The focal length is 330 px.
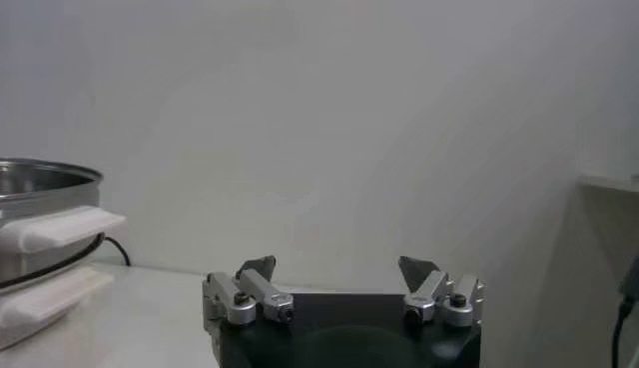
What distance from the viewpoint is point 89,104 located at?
0.626 metres

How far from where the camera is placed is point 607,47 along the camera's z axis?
22.47 inches

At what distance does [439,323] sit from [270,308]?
76 millimetres

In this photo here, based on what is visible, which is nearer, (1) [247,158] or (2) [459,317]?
(2) [459,317]

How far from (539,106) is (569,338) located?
45.5cm

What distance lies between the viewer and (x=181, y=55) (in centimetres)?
60.8

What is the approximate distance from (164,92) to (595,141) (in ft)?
2.610

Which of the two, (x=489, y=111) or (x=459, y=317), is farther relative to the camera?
(x=489, y=111)

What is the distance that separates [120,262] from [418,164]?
612mm

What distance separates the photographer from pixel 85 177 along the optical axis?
408mm

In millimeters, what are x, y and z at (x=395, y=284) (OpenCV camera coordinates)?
(142, 188, 645)

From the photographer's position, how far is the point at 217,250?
0.647 meters

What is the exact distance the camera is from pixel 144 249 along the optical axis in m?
0.654

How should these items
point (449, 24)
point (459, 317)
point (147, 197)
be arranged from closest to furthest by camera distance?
point (459, 317), point (449, 24), point (147, 197)

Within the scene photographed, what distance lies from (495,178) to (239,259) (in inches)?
20.04

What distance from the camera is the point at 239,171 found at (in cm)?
62.9

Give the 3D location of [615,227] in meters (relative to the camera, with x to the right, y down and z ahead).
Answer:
(0.545, 0.074, 0.612)

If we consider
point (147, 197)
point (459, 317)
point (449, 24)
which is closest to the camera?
point (459, 317)

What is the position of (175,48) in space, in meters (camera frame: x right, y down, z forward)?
(-0.273, -0.257, 0.607)

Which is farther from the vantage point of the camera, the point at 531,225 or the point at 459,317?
the point at 531,225

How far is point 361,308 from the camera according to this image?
15.8cm

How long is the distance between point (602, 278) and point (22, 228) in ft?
2.829

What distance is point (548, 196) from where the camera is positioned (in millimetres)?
608
